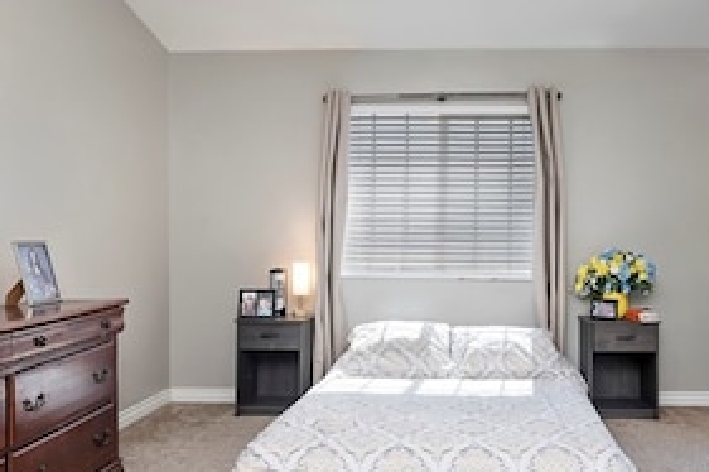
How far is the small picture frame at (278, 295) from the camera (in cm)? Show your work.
Opposite edges: (278, 267), (280, 317)
Physical size ≈ 34.7 cm
Apparent size = sqrt((280 - 278)^2 + (317 - 267)^2) = 50 px
Focal length ≈ 740 px
Distance = focal length * physical size / apparent size = 740 * 34.7 / 50 = 513.6 cm
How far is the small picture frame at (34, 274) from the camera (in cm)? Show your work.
Opposite edges: (32, 240), (42, 306)
Physical size ≈ 30.7 cm
Apparent size = sqrt((42 - 32)^2 + (306 - 240)^2) = 67 px
Distance = focal length * physical size / apparent size = 740 * 30.7 / 67 = 339.1 cm
